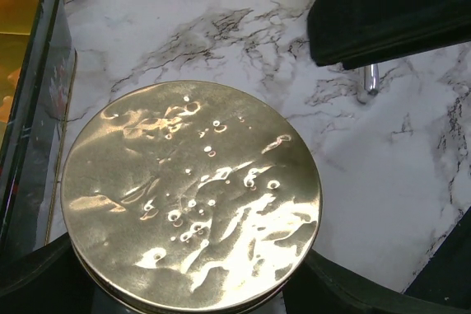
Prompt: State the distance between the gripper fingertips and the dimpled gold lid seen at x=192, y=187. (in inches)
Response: 2.2

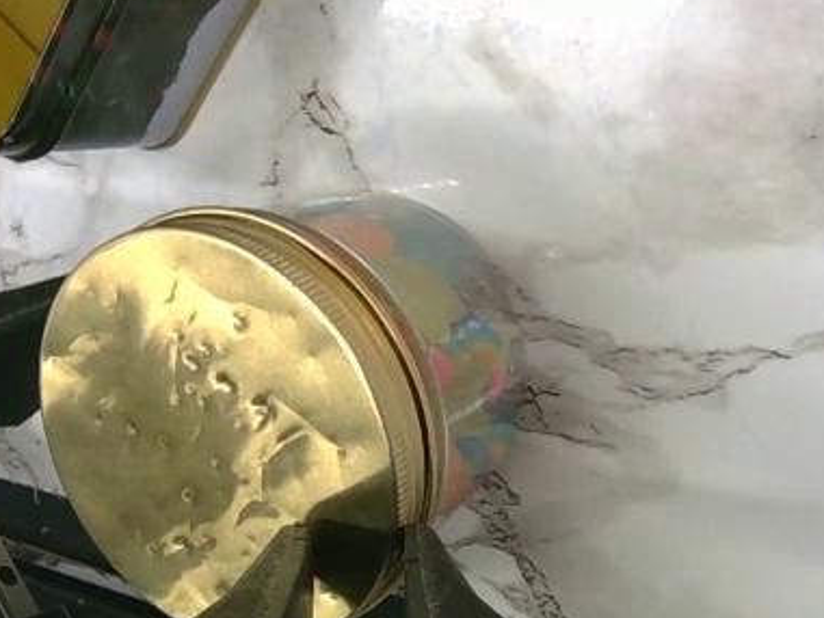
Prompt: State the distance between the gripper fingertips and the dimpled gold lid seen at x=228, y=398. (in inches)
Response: 1.4

